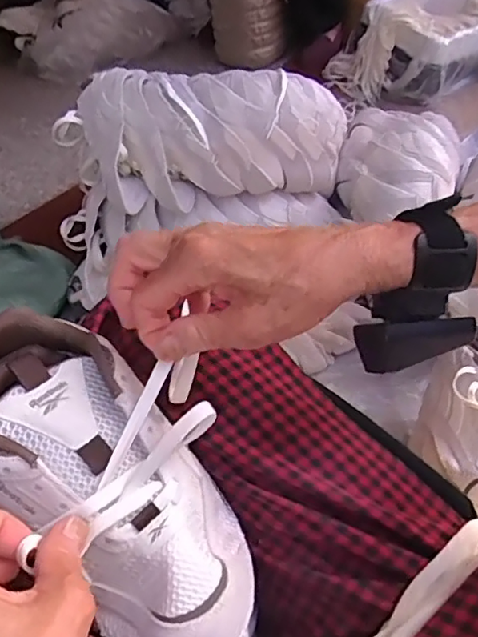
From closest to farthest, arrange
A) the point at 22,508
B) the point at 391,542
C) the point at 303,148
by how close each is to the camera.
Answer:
the point at 22,508 < the point at 391,542 < the point at 303,148

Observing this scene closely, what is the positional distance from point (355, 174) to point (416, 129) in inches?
4.90

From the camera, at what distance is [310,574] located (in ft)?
1.138

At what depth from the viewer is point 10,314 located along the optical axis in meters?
0.341

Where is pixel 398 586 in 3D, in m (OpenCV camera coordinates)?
(0.094, 0.158, 0.333)

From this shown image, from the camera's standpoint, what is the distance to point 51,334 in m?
0.356

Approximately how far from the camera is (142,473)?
0.314 m

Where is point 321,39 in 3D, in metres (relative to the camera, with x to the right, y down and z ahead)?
(0.228, -0.769, 1.531)

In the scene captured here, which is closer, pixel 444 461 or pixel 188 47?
pixel 444 461

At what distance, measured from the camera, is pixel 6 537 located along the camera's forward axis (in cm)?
28.8

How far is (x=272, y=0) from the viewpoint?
1.394 m

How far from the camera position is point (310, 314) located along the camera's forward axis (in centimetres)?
28.8

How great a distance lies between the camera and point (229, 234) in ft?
0.982

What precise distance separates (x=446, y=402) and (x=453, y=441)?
1.82 inches

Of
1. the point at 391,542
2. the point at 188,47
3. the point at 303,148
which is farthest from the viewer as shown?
the point at 188,47

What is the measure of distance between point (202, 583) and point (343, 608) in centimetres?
9.5

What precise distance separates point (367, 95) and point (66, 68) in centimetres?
77.4

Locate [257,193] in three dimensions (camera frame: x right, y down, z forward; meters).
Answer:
(0.025, -0.167, 0.749)

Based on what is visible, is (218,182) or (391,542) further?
(218,182)

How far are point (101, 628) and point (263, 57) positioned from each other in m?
1.459

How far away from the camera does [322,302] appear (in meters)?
0.287

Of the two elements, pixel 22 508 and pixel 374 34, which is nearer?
pixel 22 508

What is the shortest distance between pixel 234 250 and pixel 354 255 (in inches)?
2.41
